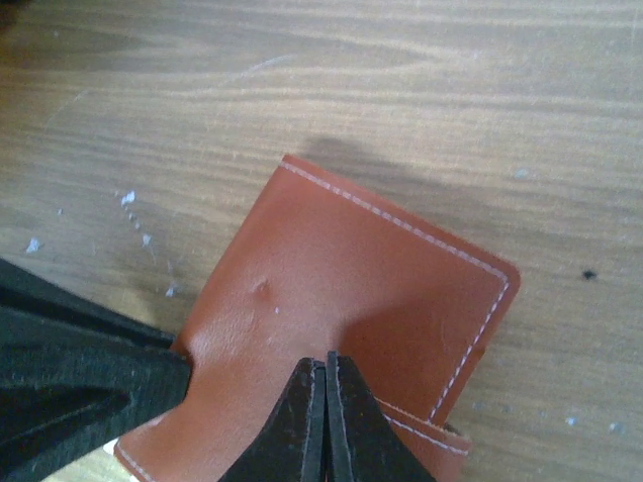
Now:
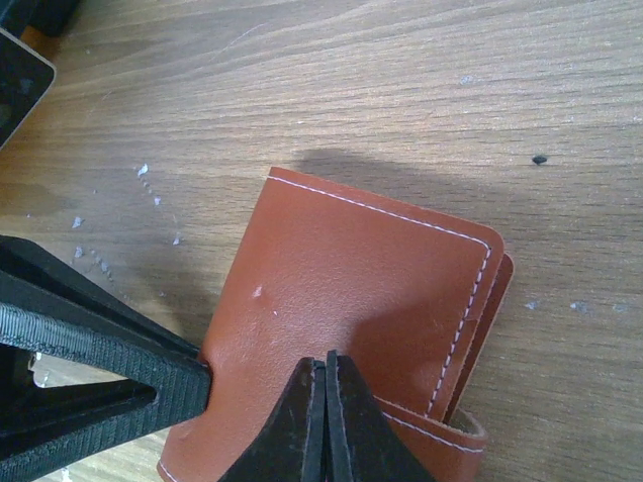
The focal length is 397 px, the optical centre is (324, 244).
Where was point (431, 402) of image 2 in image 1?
moved
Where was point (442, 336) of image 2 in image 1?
moved
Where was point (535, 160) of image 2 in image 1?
[585, 273]
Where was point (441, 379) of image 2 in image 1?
moved
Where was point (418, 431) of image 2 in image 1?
moved
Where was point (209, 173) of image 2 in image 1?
[216, 218]
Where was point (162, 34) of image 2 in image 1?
[160, 37]
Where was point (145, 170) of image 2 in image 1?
[131, 198]
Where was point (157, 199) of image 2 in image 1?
[146, 237]
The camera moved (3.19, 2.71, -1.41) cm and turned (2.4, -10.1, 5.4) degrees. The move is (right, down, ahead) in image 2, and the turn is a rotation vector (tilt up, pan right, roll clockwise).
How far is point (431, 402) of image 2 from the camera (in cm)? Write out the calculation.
Match in image 1: it moved, so can't triangulate
Depth ≈ 9.1 cm
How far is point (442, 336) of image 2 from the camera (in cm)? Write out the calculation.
Match in image 1: it moved, so can't triangulate
Depth ≈ 9.3 cm
